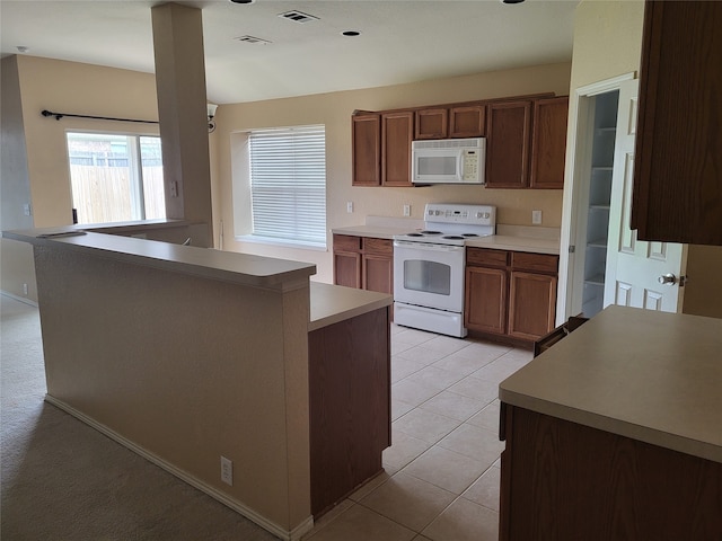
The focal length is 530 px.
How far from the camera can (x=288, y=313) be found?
1.98 meters

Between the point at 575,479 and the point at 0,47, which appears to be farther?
the point at 0,47

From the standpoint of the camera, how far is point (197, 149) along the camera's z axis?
12.6ft

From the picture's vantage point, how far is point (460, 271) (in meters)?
4.59

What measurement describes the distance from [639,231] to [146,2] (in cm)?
357

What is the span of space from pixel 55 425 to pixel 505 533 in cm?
276

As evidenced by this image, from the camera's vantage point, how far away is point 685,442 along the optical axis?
111cm

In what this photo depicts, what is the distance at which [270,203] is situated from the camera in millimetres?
7098

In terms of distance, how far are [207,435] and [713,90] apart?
223 cm

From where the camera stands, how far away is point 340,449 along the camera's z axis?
236 cm

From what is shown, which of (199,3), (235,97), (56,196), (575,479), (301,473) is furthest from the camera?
(235,97)

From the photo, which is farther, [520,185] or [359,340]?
[520,185]

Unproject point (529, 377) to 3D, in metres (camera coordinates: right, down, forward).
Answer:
(0.45, 0.28, 1.42)

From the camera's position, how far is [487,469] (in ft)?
8.73

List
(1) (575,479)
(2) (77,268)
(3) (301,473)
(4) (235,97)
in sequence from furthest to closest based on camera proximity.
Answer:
(4) (235,97)
(2) (77,268)
(3) (301,473)
(1) (575,479)

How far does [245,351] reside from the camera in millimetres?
2129

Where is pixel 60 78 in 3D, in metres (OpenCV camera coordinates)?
(-3.02, -1.93, 5.32)

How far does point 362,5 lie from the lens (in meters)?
3.63

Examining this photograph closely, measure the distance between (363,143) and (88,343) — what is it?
339cm

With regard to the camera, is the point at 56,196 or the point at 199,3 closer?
the point at 199,3

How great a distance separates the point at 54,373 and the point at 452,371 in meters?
2.71

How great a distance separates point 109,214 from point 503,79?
173 inches

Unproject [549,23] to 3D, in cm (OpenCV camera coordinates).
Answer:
(137, -179, 384)
